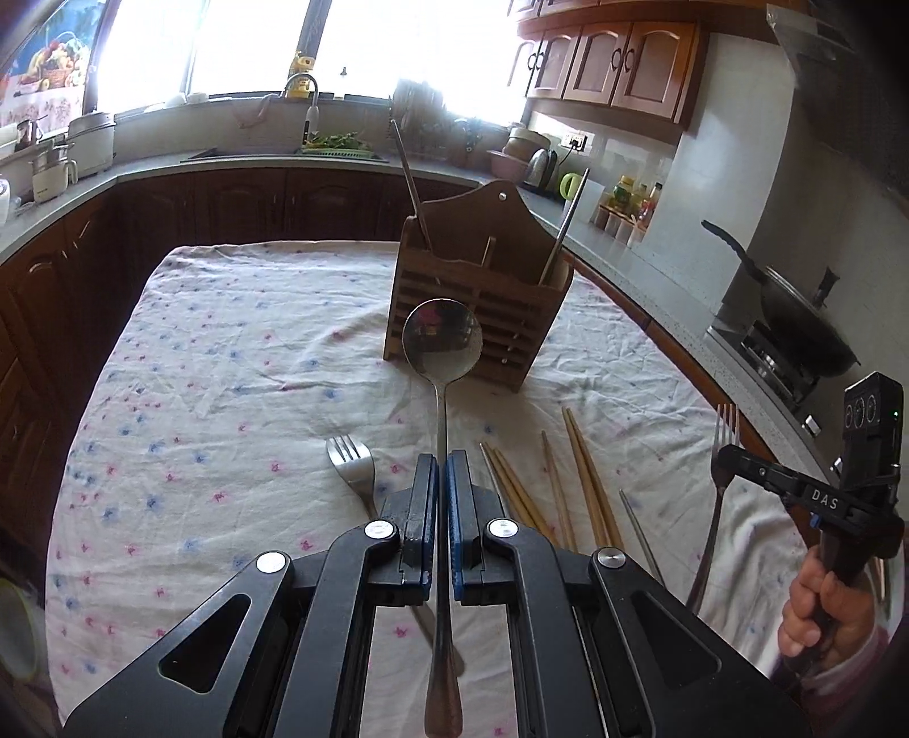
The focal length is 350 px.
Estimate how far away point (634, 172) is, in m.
1.10
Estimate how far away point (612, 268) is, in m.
0.67
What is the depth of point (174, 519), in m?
0.17
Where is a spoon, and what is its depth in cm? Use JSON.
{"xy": [443, 336], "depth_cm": 15.3}
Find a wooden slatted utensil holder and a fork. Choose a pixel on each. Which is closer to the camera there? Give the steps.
Wooden slatted utensil holder: at (490, 250), depth: about 26.6 cm
Fork: at (724, 477), depth: about 17.8 cm
Depths: 17.8 < 26.6
Closer: fork
